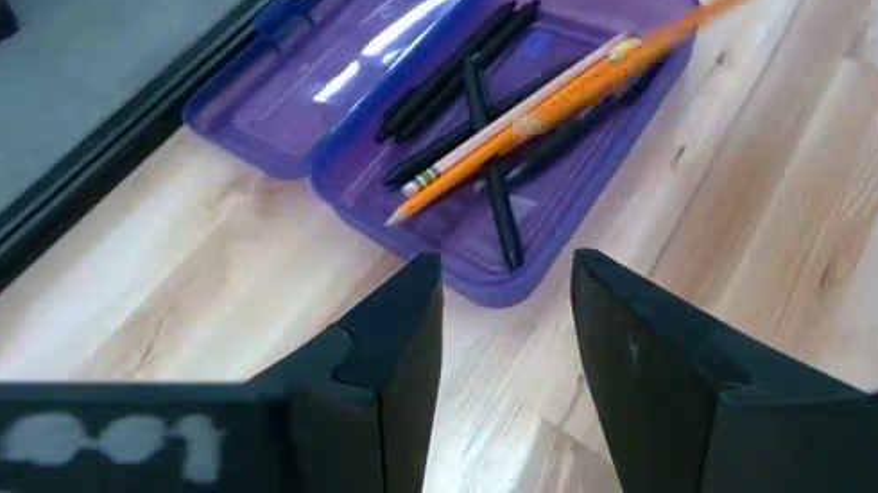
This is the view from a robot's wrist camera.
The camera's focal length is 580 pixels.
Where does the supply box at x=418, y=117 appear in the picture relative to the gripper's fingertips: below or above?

Above

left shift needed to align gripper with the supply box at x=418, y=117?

Yes

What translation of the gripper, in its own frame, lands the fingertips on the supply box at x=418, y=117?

Left 1.4 inches, down 1.3 inches, forward 9.8 inches

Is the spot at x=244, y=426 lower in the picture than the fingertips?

Yes

